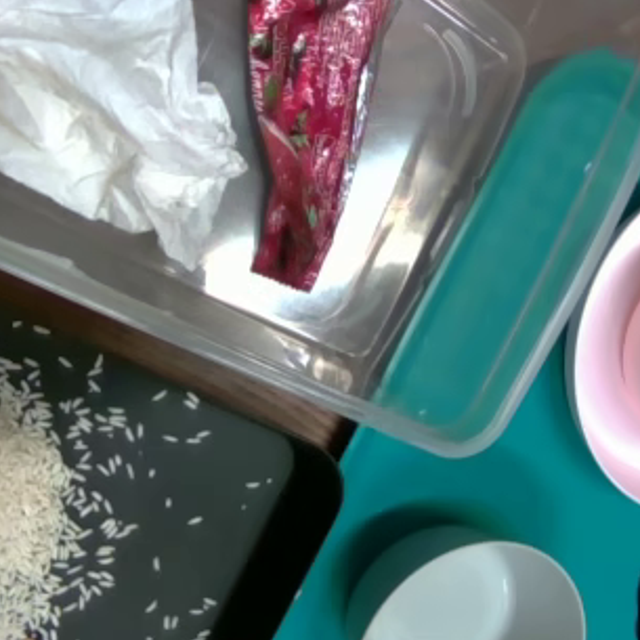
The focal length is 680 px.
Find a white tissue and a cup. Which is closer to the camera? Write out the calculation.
White tissue: at (36, 49), depth ≈ 23.3 cm
Cup: at (466, 615), depth ≈ 36.4 cm
Depths: 23.3 < 36.4
Answer: white tissue
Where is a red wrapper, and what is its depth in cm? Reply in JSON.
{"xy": [322, 3], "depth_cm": 25.5}
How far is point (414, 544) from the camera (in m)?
0.337
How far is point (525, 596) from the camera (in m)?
0.356
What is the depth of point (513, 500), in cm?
36.3
